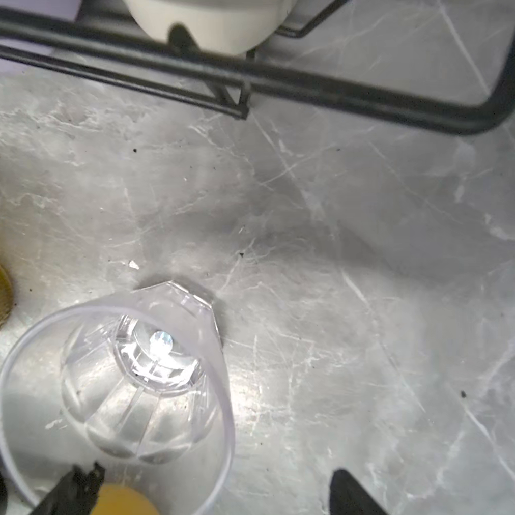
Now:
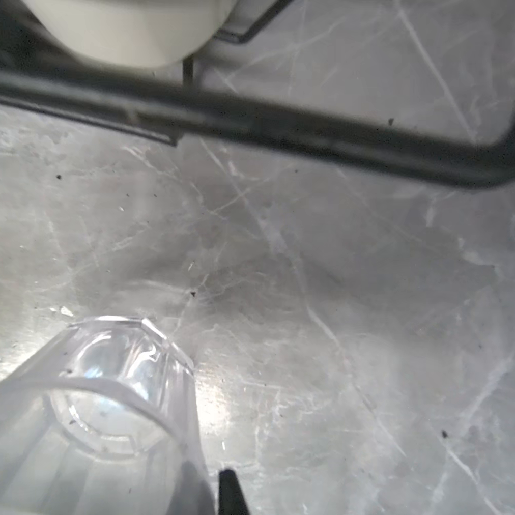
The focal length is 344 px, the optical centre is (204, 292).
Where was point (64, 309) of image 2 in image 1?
[132, 263]
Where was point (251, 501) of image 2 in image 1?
[281, 441]
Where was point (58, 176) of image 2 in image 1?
[134, 150]
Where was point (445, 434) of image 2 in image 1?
[463, 395]
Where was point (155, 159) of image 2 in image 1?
[216, 136]
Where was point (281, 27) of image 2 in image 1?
[332, 23]
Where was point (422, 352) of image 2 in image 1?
[445, 317]
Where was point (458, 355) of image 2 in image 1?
[480, 322]
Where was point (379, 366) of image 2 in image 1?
[405, 327]
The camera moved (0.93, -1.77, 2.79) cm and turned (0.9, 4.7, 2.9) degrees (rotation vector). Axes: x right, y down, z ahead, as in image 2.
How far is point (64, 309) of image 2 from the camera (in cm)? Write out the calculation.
Match in image 1: (132, 263)
Lens distortion: small
With the camera's turn undone = (132, 263) rotated by (-0.9, -4.7, -2.9) degrees = (101, 272)
Disparity in x = 101 - 64 = 37 px
Pixels from centre = 101 - 204 = -103 px
Depth = (focal length * move right - pixels from centre * move ahead) / disparity = (344 * 0.93 - (-103) * 2.79) / 37 = (319.92 - (-287.37)) / 37 = 607.29 / 37 = 16.4 cm
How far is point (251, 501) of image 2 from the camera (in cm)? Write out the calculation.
Match in image 1: (281, 441)
Lens distortion: small, but non-square pixels can throw off triangulation
Estimated depth: about 18.1 cm
